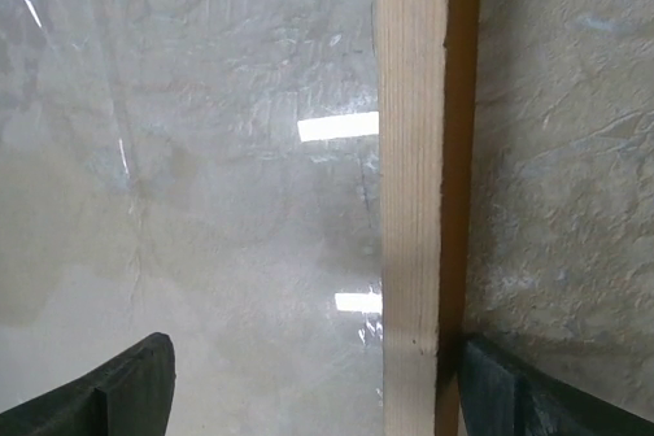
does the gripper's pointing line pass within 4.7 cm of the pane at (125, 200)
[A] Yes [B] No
B
